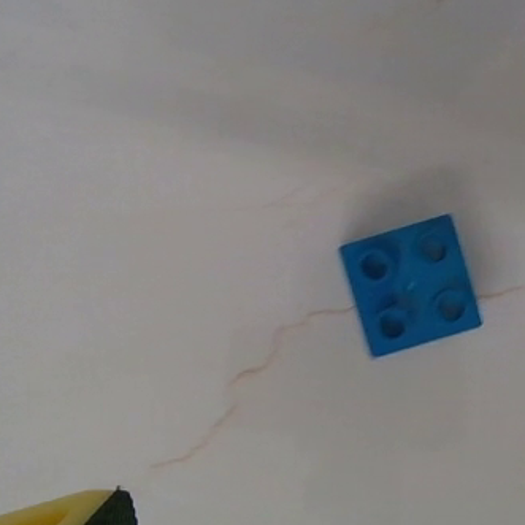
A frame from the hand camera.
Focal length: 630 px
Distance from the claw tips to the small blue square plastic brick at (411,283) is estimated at 0.081 metres.
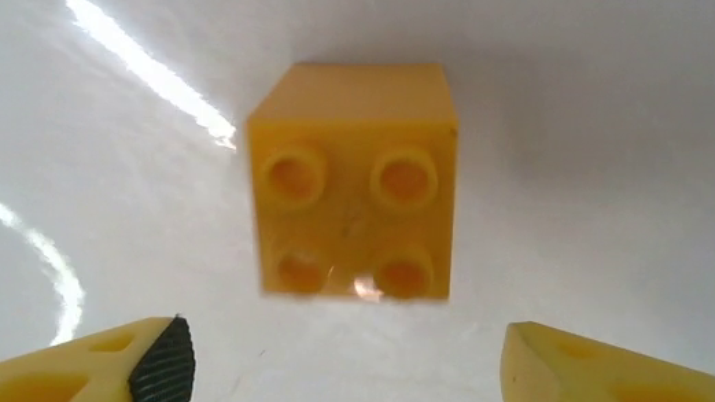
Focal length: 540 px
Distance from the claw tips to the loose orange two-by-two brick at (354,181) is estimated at 0.032 metres.
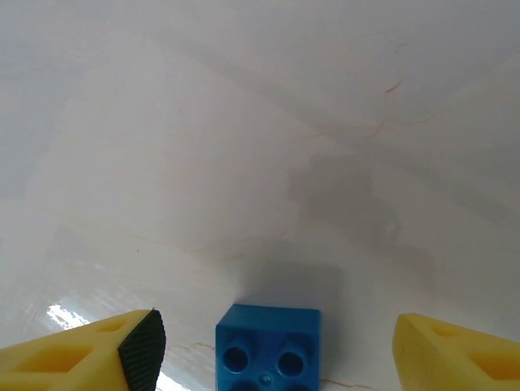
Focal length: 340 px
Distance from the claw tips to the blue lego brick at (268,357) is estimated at 0.012 metres.
